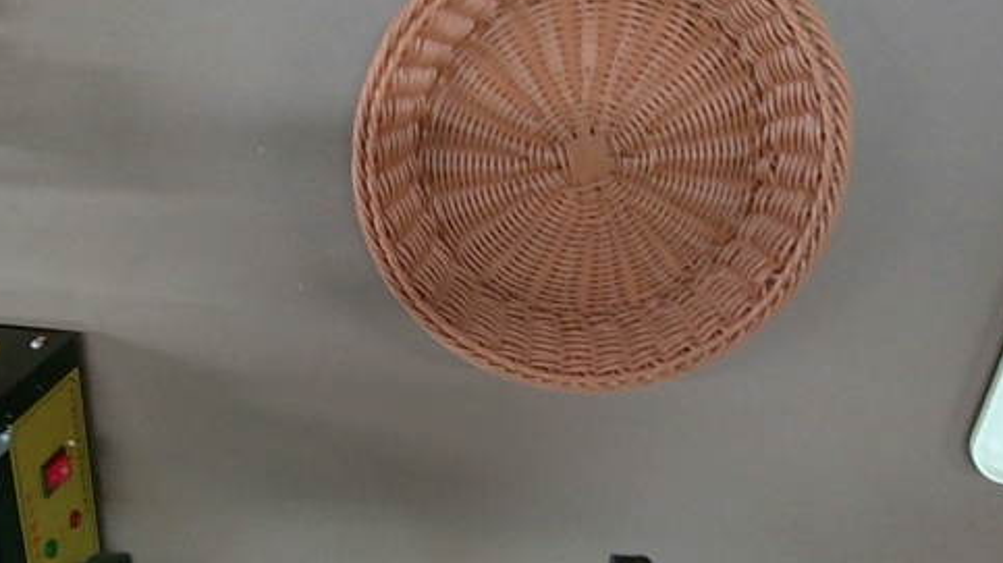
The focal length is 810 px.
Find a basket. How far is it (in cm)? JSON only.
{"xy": [605, 123], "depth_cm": 50.7}
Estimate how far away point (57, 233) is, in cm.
58.2
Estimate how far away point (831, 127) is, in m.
0.462
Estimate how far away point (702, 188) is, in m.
0.524
